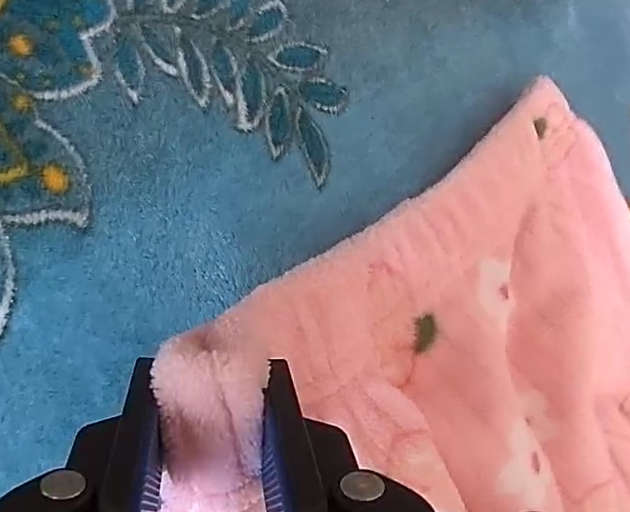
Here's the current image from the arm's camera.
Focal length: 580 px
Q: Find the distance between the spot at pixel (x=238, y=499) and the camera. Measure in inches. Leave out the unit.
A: 4.8
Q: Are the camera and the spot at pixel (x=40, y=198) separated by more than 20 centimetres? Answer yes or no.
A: no
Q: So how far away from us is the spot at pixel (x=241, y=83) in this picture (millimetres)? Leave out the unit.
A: 191
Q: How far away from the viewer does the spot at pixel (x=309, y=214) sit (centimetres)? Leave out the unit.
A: 20.2
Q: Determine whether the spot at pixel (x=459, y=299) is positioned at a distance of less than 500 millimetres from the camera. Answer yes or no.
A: yes
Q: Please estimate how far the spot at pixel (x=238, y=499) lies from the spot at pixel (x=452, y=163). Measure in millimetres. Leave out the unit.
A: 186
